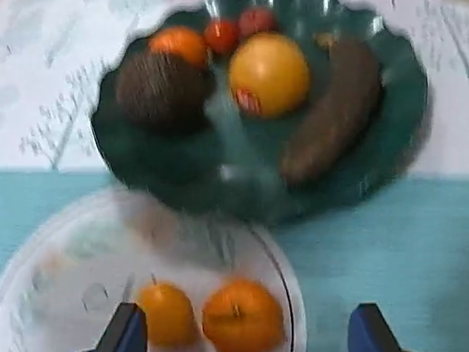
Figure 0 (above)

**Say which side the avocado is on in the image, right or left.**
left

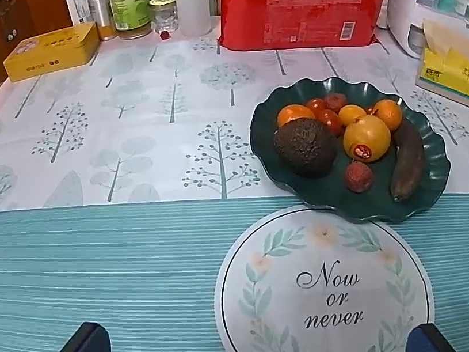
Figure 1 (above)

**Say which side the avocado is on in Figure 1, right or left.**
right

